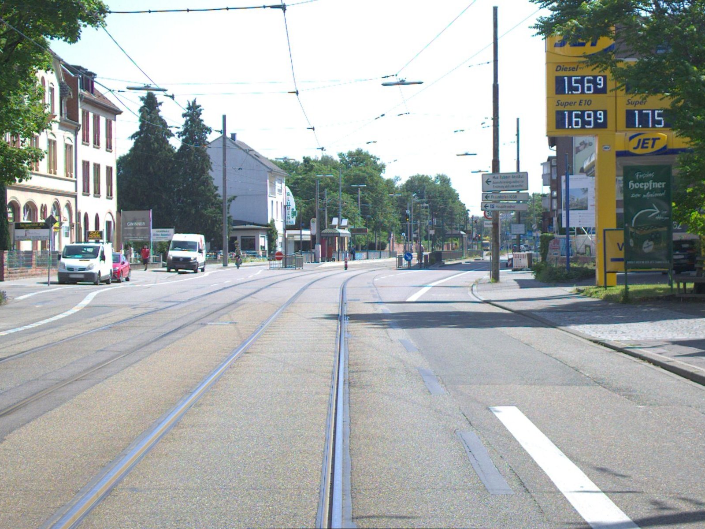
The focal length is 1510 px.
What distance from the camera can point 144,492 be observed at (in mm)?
9499

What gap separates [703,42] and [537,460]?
21.5 m

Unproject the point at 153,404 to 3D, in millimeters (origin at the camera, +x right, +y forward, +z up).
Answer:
(-1988, 15099, -1385)

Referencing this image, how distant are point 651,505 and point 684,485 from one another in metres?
0.91

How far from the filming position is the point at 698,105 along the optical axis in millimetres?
37751

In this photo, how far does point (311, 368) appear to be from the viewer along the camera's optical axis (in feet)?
63.4

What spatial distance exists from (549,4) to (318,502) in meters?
27.8

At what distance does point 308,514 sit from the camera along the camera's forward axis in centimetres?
871

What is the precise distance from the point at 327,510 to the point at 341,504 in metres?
0.43

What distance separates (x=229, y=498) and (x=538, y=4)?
2726 cm

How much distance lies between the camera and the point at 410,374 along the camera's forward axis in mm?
18308

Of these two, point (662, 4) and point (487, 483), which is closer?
point (487, 483)

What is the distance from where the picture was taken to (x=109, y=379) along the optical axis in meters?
18.1

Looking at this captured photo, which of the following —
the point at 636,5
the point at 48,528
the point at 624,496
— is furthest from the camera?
the point at 636,5

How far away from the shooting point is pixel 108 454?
11392 millimetres

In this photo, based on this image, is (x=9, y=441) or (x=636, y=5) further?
(x=636, y=5)

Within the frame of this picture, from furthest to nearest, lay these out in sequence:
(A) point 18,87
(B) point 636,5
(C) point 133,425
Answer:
(A) point 18,87 > (B) point 636,5 > (C) point 133,425

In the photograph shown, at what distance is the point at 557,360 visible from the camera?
20253mm

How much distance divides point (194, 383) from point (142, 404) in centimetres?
235

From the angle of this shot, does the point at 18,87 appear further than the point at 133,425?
Yes

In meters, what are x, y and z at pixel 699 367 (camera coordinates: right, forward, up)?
(4.20, 18.31, -1.24)

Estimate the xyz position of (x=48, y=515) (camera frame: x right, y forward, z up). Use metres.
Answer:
(-1.76, 8.77, -1.44)

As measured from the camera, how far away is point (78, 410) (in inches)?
578
